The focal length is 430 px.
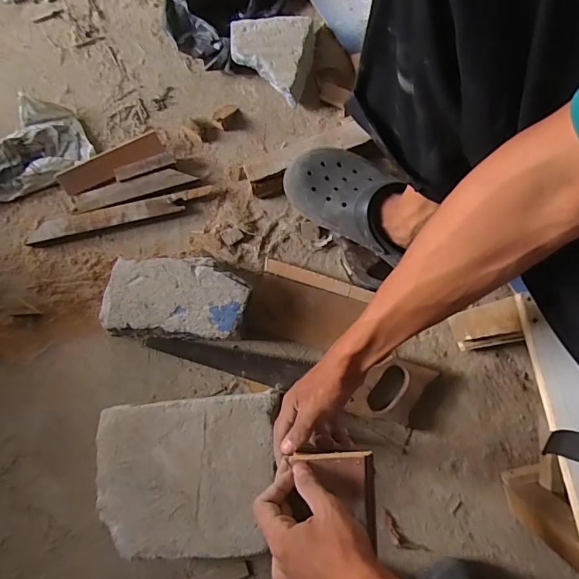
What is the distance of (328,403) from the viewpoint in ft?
1.421

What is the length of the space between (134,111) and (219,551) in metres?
0.690

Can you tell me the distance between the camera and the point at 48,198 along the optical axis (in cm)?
71.6

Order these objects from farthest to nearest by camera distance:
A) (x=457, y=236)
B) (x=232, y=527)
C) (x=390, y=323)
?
(x=232, y=527)
(x=390, y=323)
(x=457, y=236)

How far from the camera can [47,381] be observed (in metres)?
0.680

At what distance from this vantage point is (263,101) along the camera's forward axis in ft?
2.406

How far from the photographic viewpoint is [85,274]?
693 millimetres

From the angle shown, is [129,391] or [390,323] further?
[129,391]

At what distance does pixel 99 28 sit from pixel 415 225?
2.166 feet

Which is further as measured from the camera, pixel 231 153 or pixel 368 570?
pixel 231 153

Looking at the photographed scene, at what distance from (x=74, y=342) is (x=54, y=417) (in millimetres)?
120

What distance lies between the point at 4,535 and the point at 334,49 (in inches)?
36.57

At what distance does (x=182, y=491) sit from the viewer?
1.891 feet

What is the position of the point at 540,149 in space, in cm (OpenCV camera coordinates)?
(15.8, -8.8, 27.1)

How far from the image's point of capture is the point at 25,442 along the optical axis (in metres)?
0.667

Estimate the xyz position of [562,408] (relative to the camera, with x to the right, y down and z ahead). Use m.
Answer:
(0.267, 0.117, 0.421)

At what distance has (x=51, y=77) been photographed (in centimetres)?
75.2

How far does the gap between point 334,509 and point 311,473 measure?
0.050 metres

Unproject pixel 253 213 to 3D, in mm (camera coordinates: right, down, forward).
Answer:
(-59, -124, 699)

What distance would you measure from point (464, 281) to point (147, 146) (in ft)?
1.870

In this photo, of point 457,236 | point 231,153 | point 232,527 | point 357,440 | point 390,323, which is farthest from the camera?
point 231,153

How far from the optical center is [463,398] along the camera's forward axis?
0.641 metres

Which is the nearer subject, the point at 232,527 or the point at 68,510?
the point at 232,527
